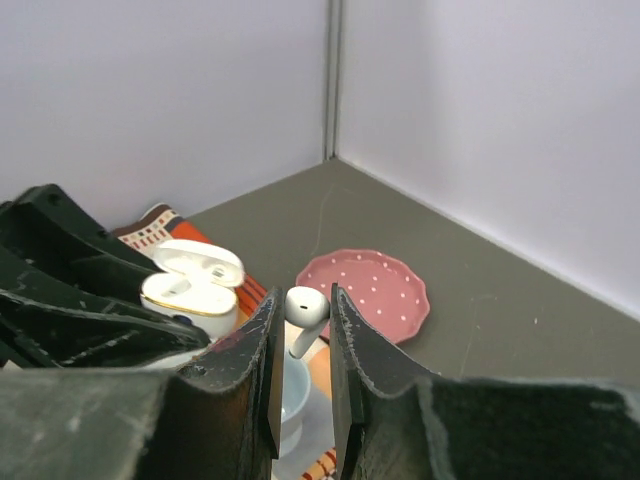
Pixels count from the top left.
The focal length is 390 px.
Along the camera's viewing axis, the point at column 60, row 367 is 8.3 inches out.
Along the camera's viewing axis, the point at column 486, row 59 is 24.6 inches out.
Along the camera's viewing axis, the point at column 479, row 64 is 25.0 inches out.
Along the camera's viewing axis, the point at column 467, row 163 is 28.5 inches out.
